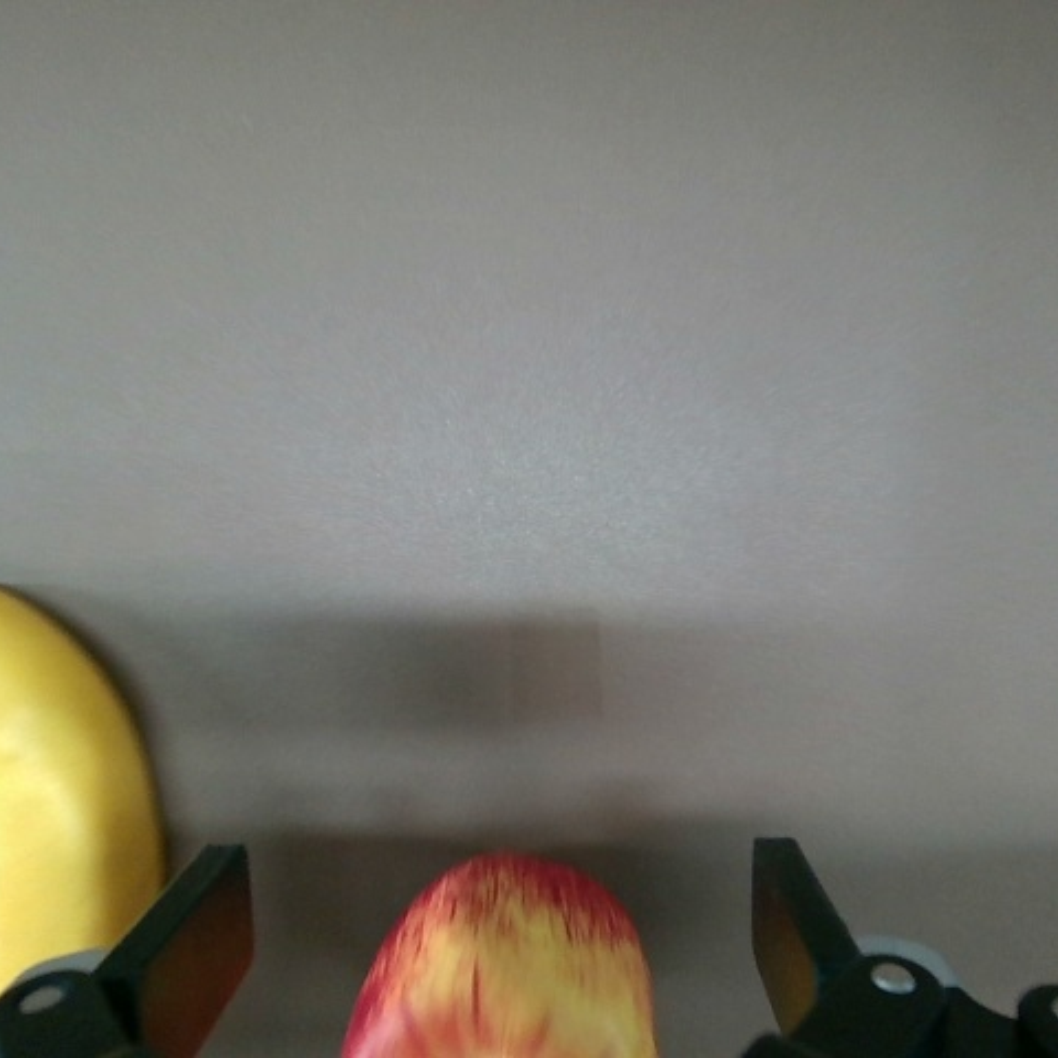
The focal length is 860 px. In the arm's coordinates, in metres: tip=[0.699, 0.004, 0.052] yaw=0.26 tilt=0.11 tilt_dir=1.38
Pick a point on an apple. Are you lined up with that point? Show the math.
Apple: pixel (503, 979)
Where the gripper would land: (510, 781)
Error right in the image ~ -0.001 m
Error up in the image ~ -0.029 m
Image right, in the arm's axes = (cos(yaw), sin(yaw)) = (cos(0.26), sin(0.26)) = (0.966, 0.257)
Image up, in the arm's axes = (-sin(yaw), cos(yaw)) = (-0.257, 0.966)
Move = error right * image right + error up * image up = -0.001 * (0.966, 0.257) + (-0.029) * (-0.257, 0.966) = (0.006, -0.028) m
New position = tip + move = (0.699, 0.004) + (0.006, -0.028) = (0.705, -0.024) m
Distance to move = sqrt(0.006**2 + (-0.028)**2) = 0.029 m
Lined up (within 0.02 m)? 0.029 >= 0.02, so no
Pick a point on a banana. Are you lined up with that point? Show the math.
Banana: pixel (16, 772)
Where the gripper would land: (510, 781)
Error right in the image ~ -0.110 m
Error up in the image ~ 0.013 m
Image right, in the arm's axes = (cos(yaw), sin(yaw)) = (cos(0.26), sin(0.26)) = (0.966, 0.257)
Image up, in the arm's axes = (-sin(yaw), cos(yaw)) = (-0.257, 0.966)
Move = error right * image right + error up * image up = -0.110 * (0.966, 0.257) + 0.013 * (-0.257, 0.966) = (-0.110, -0.016) m
New position = tip + move = (0.699, 0.004) + (-0.110, -0.016) = (0.589, -0.012) m
Distance to move = sqrt((-0.110)**2 + (-0.016)**2) = 0.111 m
Lined up (within 0.02 m)? 0.111 >= 0.02, so no
